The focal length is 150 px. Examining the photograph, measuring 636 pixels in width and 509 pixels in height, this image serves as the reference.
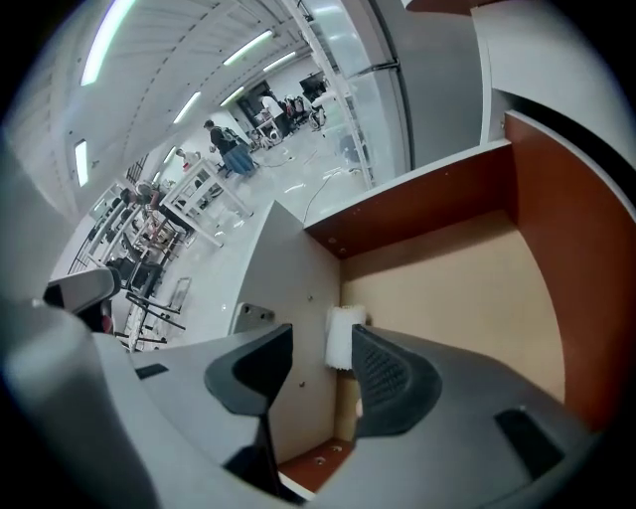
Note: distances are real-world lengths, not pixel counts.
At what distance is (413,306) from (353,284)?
0.095 meters

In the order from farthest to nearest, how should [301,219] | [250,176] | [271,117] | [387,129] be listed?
1. [271,117]
2. [250,176]
3. [301,219]
4. [387,129]

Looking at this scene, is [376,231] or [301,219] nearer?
[376,231]

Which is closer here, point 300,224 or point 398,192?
point 398,192

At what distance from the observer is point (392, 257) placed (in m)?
0.210

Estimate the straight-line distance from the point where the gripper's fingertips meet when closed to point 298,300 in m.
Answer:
0.058

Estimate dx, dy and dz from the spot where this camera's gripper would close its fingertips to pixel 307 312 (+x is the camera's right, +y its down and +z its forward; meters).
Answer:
(-0.008, 0.014, 0.060)

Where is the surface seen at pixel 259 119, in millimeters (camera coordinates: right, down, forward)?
(-1740, -3848, 3257)

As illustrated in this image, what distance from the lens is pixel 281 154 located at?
102.33 inches

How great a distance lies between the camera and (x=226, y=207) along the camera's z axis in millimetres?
2314

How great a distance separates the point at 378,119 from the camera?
0.265 meters

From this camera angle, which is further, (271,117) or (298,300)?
(271,117)

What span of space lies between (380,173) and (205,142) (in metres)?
5.107

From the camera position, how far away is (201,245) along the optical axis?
6.545 ft

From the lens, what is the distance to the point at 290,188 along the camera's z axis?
61.71 inches

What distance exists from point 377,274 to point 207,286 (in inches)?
67.08

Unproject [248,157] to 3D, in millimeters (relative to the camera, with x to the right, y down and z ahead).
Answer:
(-1409, -1901, 2481)

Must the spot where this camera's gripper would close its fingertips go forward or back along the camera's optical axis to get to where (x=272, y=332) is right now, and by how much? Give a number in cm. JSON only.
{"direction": "back", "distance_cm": 2.4}

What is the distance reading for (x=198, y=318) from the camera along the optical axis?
113.7 centimetres

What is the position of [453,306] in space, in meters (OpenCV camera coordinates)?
(0.151, 0.060, 0.133)

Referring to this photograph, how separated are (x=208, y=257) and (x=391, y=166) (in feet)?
6.823

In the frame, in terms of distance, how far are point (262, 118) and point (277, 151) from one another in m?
1.690

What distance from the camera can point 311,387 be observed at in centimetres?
13.1

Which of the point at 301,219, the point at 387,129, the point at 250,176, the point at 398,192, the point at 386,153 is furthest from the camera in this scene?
the point at 250,176

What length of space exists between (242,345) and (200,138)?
544.3cm

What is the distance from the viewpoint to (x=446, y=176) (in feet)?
0.387

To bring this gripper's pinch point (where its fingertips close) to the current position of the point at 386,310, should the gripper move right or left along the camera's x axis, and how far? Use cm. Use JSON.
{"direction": "right", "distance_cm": 9.3}
